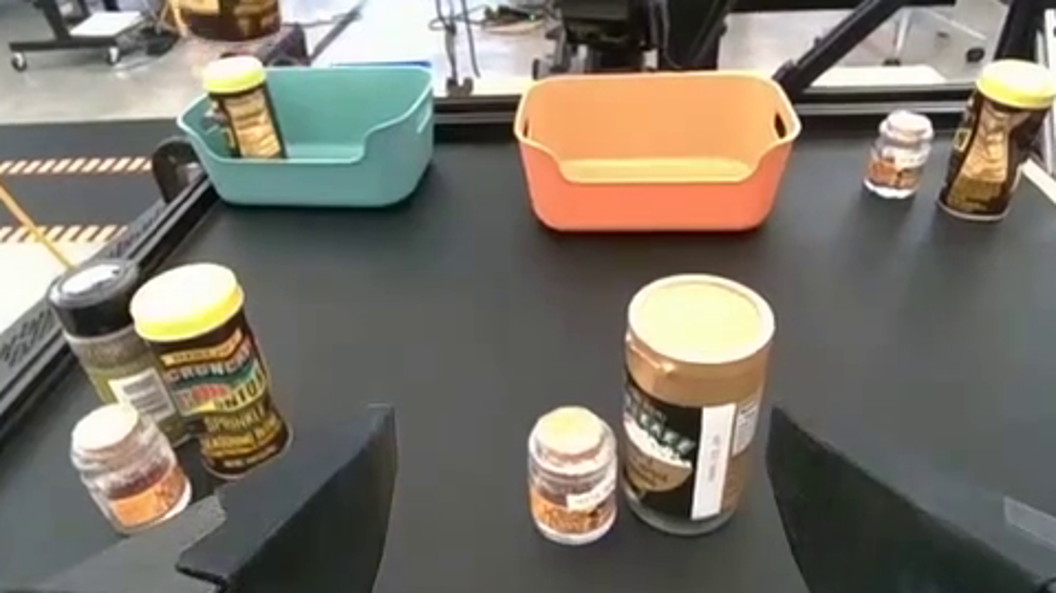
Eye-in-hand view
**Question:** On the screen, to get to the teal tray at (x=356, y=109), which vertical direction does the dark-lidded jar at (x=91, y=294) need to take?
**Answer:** up

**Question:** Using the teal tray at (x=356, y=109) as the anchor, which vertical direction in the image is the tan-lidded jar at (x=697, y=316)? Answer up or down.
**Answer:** down

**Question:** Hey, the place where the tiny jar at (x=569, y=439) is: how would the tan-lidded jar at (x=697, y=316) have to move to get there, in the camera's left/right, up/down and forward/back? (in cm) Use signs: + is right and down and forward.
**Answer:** -5.2, +5.5, +2.1

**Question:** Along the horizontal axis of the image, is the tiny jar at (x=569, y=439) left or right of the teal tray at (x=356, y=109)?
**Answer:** right

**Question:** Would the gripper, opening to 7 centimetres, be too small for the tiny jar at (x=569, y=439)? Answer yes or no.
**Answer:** no

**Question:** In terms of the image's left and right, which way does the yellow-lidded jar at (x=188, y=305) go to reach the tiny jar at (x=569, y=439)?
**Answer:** right

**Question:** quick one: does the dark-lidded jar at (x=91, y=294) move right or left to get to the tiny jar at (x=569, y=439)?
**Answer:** right

